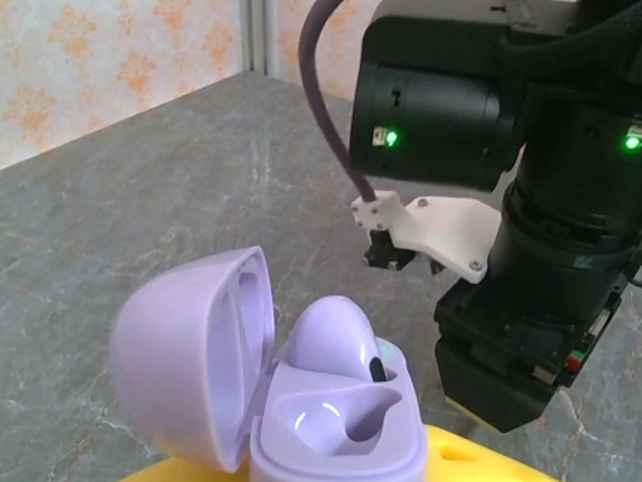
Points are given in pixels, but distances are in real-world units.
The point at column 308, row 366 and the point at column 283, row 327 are 32.4 centimeters apart.
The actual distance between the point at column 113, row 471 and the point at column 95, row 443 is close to 2.3 centimeters.
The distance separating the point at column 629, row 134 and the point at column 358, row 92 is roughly 9.4 centimeters.
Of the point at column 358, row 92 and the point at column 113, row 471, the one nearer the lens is the point at column 358, row 92.
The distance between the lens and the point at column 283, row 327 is 39.8 centimeters.
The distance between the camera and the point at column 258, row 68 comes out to 83.4 centimeters.
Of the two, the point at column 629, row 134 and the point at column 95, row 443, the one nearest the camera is the point at column 629, row 134.
